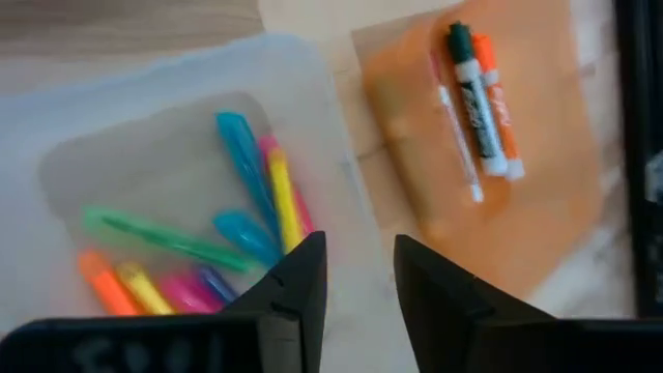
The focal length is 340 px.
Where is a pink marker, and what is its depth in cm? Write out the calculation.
Position in the image: (190, 296)
Edge pixels: (177, 308), (200, 285)
Size in pixels = sqrt((200 - 177)^2 + (308 - 285)^2) = 33 px
Physical size ≈ 1.6 cm
Distance from the camera = focal length * physical size / size in pixels = 340 * 1.6 / 33 = 16.5 cm
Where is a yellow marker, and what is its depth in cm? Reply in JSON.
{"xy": [132, 275], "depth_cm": 16.2}
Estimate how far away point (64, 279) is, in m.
0.153
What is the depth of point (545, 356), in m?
0.043
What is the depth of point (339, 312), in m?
0.230
